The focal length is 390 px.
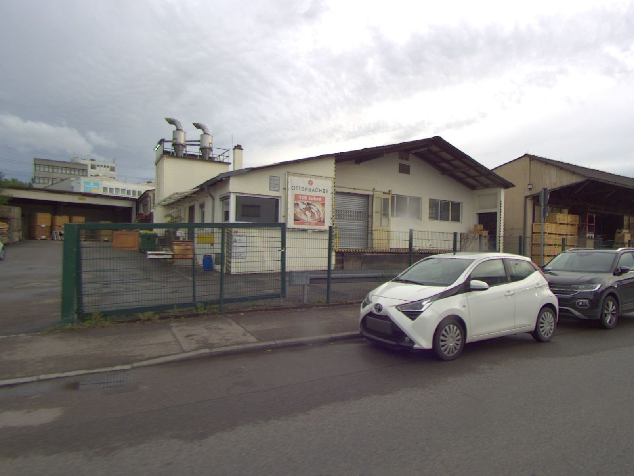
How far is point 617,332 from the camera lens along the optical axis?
6.98 meters

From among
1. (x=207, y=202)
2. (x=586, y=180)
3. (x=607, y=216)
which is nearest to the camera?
(x=207, y=202)

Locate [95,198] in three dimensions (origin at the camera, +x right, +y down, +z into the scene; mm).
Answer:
(-23758, -4041, 42322)

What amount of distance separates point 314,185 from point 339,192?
399cm

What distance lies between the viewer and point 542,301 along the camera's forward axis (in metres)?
6.84

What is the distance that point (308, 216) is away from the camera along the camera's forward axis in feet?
55.1

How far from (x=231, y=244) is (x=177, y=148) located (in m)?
17.1

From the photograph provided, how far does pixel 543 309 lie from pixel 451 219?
61.5 feet

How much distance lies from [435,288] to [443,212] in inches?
786

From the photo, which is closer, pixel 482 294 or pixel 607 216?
pixel 482 294

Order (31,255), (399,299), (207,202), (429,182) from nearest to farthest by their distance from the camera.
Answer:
(399,299) → (207,202) → (31,255) → (429,182)

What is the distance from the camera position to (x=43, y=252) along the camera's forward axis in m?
21.9

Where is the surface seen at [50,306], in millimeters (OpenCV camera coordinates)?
(-5119, 1270, 7578)

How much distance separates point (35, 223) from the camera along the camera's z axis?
1558 inches

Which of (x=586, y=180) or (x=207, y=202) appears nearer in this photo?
(x=207, y=202)

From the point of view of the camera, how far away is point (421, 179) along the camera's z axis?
23.1 m

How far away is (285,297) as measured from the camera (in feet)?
30.6

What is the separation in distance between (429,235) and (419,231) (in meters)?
0.87

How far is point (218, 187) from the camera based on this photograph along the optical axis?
53.2ft

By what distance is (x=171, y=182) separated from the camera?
90.7 ft

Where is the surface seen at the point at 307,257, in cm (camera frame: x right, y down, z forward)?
(-41, 81, 1694)

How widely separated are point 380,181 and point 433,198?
425 cm
